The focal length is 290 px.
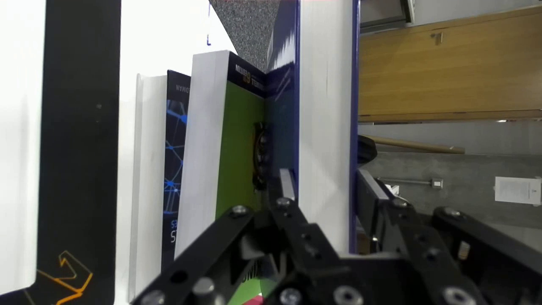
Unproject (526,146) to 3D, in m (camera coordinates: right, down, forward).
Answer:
(2.452, -0.050, 2.734)

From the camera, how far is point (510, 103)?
9.272 ft

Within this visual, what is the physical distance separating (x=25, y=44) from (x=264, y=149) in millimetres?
209

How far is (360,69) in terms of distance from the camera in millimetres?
3595

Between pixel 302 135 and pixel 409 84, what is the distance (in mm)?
3598

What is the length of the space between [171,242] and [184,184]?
0.06 m

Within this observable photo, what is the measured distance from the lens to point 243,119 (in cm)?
29.4

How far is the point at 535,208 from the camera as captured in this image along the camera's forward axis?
2.38 metres

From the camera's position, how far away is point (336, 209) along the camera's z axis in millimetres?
169

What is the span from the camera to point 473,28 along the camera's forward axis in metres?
3.06

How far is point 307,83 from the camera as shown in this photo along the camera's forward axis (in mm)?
168

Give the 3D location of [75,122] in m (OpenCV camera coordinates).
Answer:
(-0.162, -0.025, 0.245)

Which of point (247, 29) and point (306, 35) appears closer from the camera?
point (306, 35)

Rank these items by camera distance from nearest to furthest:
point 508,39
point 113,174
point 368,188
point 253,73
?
point 368,188 < point 113,174 < point 253,73 < point 508,39

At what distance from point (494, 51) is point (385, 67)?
103.7 cm

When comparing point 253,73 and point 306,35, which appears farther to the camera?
point 253,73

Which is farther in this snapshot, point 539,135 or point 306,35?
point 539,135

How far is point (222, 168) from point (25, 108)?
0.483ft

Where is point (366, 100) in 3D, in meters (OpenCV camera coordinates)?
(1.204, -0.625, 3.514)

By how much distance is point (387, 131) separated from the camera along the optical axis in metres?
3.40

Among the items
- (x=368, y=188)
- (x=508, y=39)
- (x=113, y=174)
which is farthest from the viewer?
(x=508, y=39)

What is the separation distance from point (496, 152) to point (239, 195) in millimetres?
3413

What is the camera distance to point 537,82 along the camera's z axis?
107.86 inches
